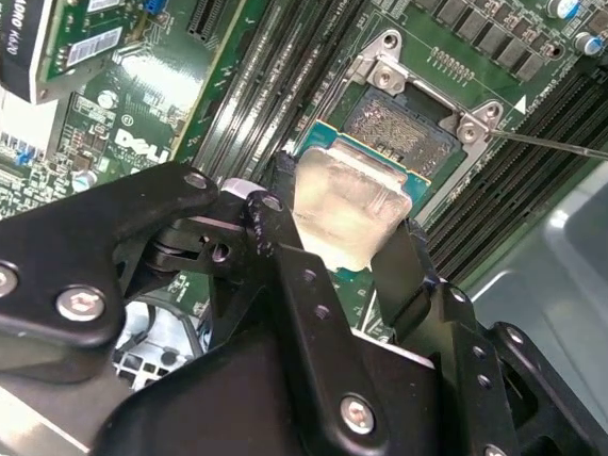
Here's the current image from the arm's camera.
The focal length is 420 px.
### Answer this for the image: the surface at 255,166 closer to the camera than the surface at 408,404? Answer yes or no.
No

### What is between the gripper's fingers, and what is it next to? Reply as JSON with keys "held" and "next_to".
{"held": "CPU", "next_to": "open CPU socket"}

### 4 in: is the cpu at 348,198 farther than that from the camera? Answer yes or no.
Yes

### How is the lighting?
The scene is brightly lit, with glare on parts of the green board and the shiny metal surfaces.

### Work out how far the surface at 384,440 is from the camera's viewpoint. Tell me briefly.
Its depth is about 2.4 in.

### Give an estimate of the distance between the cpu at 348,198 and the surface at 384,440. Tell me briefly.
That's roughly 3.7 in.

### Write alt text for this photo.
A black robotic gripper holds a CPU with a metal lid near an open socket on a green motherboard.

